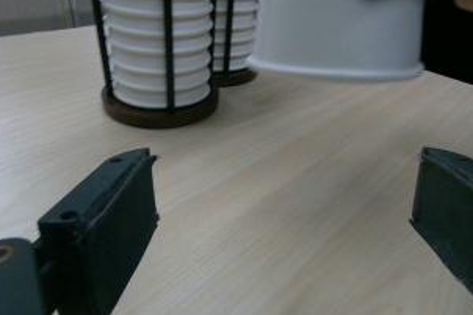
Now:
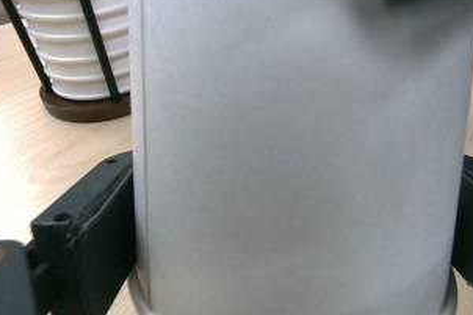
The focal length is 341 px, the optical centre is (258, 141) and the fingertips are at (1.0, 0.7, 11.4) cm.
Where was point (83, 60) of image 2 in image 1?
[151, 72]
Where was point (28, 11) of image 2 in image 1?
[113, 23]
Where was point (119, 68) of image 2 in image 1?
[180, 84]
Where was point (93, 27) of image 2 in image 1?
[169, 45]
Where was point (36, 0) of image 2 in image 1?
[123, 15]
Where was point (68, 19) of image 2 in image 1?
[147, 35]
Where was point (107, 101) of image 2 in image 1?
[163, 111]
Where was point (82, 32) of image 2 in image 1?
[157, 48]
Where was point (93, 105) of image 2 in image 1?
[149, 113]
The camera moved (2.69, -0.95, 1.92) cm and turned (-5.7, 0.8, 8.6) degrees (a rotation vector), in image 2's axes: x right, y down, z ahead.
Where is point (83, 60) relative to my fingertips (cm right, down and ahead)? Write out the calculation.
Same point in image 1: (151, 72)
Lens distortion: small
Without the rotation = (151, 72) rotated by (5.7, -0.8, -8.6) degrees = (131, 53)
Disparity in x = 131 − 83 = 48 px
Pixels from centre = 131 − 258 = -127 px
Depth = (focal length × move right − pixels from centre × move ahead) ÷ disparity = (341 × 2.69 − (-127) × 1.92) ÷ 48 = (917.29 − (-243.84)) ÷ 48 = 1161.13 ÷ 48 = 24.2 cm
Right of the camera = (x − centre x) × depth ÷ focal length = (83 − 258) × 24.2 ÷ 341 = -12.4 cm
Down from the camera = (y − centre y) × depth ÷ focal length = (60 − 141) × 24.2 ÷ 341 = -5.7 cm
From the fingertips = (right, down, depth) − fingertips = (-12.4, -5.7, 24.2) − (1.0, 0.7, 11.4) = (-13.4, -6.4, 12.8) cm
Between the fingers? no
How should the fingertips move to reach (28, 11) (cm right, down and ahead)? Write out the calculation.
Same point in image 1: (113, 23)
Lens distortion: small
Without the rotation = (113, 23) rotated by (5.7, -0.8, -8.6) degrees = (82, 8)
Disparity in x = 82 − 28 = 54 px
Pixels from centre = 82 − 258 = -176 px
Depth = (focal length × move right − pixels from centre × move ahead) ÷ disparity = (341 × 2.69 − (-176) × 1.92) ÷ 54 = (917.29 − (-337.92)) ÷ 54 = 1255.21 ÷ 54 = 23.2 cm
Right of the camera ≈ -15.8 cm
Down from the camera ≈ -9.0 cm
From the fingertips = (right, down, depth) − fingertips = (-15.8, -9.0, 23.2) − (1.0, 0.7, 11.4) = (-16.8, -9.7, 11.8) cm
Between the fingers? no
